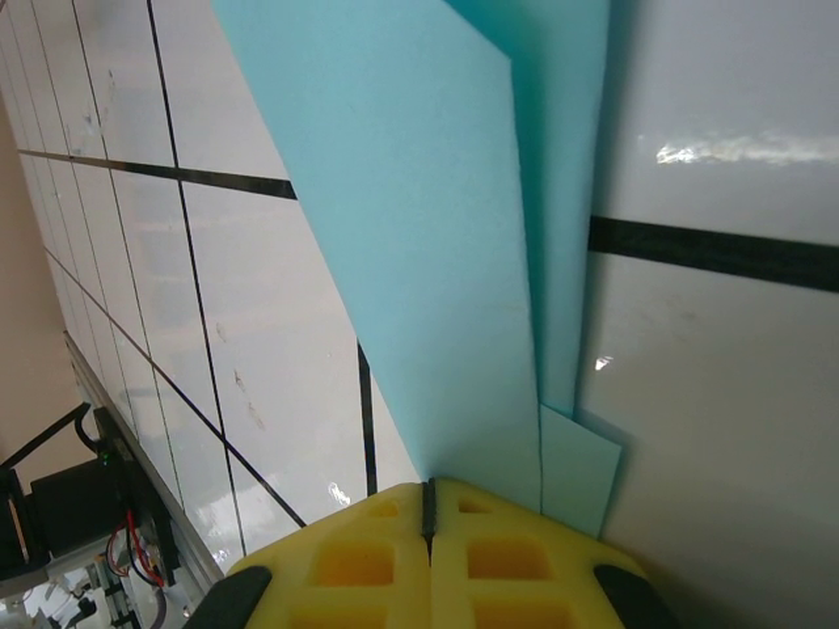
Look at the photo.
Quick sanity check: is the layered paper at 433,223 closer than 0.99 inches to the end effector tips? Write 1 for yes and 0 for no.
0
